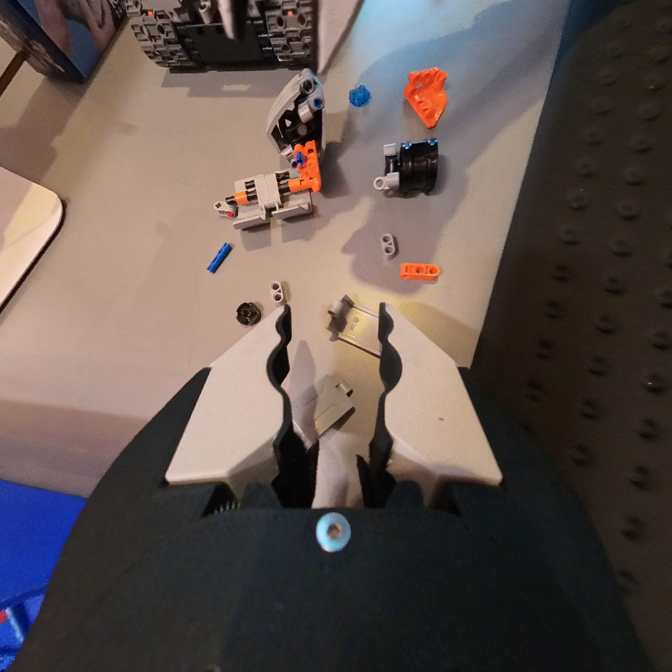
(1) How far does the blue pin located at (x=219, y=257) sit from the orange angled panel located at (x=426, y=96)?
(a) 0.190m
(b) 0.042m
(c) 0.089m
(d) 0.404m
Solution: (a) 0.190m
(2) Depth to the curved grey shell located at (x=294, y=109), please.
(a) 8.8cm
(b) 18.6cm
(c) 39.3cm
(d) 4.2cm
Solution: (b) 18.6cm
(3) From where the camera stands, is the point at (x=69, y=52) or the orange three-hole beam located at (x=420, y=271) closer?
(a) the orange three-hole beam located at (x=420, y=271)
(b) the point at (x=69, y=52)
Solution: (a) the orange three-hole beam located at (x=420, y=271)
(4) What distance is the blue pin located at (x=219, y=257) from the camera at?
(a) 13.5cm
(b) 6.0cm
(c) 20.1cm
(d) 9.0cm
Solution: (c) 20.1cm
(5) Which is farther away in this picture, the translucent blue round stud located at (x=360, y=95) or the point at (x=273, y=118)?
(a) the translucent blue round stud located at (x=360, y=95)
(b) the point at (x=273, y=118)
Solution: (a) the translucent blue round stud located at (x=360, y=95)
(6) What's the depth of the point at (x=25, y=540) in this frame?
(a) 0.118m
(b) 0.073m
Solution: (a) 0.118m
